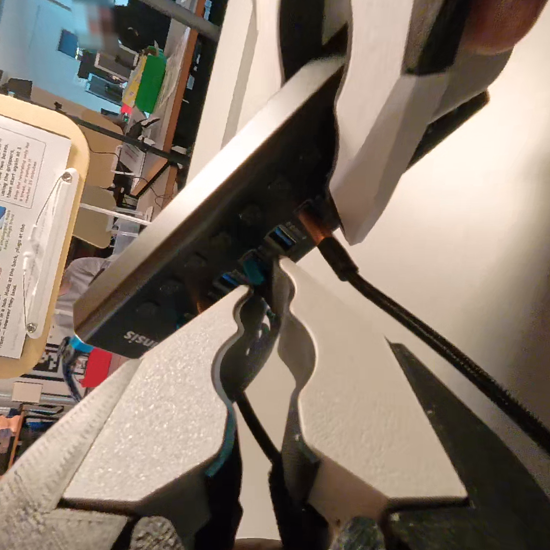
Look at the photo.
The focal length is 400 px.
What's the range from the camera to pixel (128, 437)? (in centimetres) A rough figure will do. 7
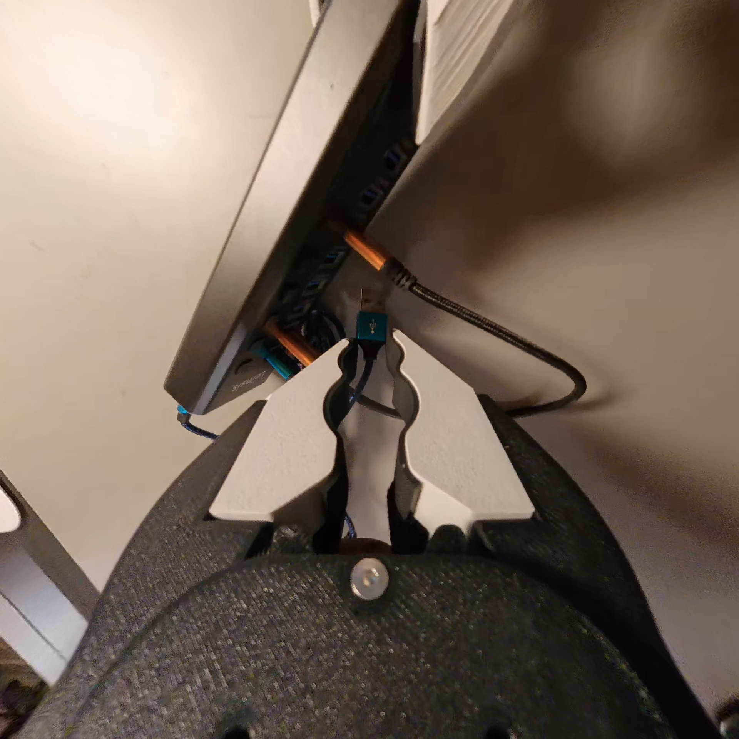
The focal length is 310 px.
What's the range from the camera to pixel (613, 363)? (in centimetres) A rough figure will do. 16
